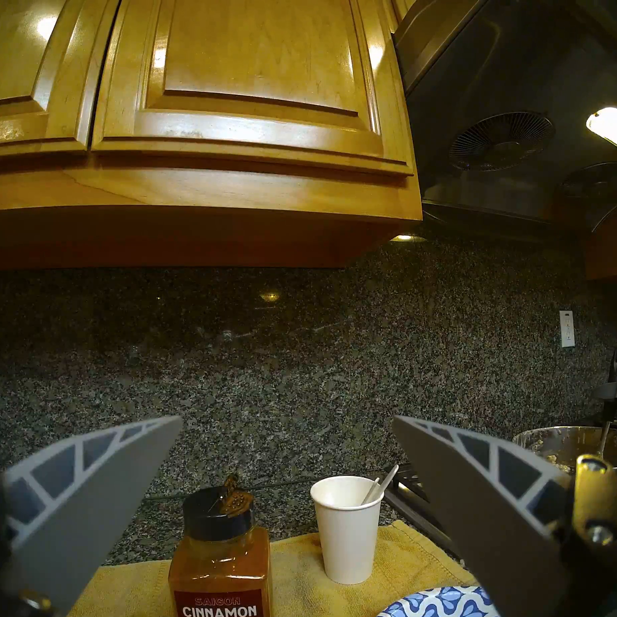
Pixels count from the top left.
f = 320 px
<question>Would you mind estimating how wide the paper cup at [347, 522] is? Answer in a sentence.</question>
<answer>The width of the paper cup at [347, 522] is 6.8 cm.</answer>
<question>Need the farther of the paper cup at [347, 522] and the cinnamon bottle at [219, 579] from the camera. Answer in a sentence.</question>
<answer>Of the paper cup at [347, 522] and the cinnamon bottle at [219, 579], the more remote from the camera is the paper cup.</answer>
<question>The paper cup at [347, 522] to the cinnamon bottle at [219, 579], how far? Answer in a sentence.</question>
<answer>The vector from the paper cup at [347, 522] to the cinnamon bottle at [219, 579] has a length of 17.6 cm.</answer>
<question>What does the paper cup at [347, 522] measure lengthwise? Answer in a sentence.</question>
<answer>A ruler laid along the paper cup at [347, 522] would read about 12.6 cm.</answer>
